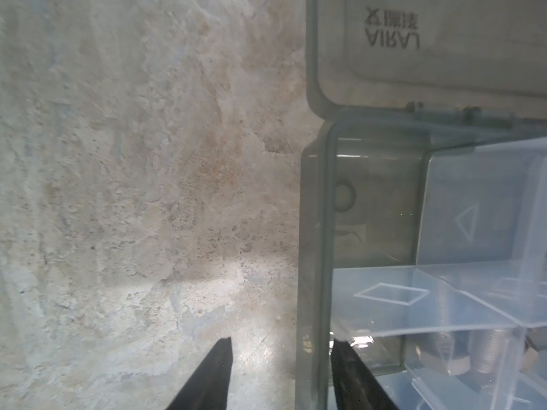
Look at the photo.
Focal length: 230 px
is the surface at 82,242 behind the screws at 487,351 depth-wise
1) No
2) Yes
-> 2) Yes
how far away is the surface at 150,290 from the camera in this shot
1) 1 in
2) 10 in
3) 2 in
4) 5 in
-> 4) 5 in
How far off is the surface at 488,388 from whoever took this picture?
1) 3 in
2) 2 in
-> 1) 3 in
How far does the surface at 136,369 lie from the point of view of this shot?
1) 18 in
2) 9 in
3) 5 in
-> 3) 5 in
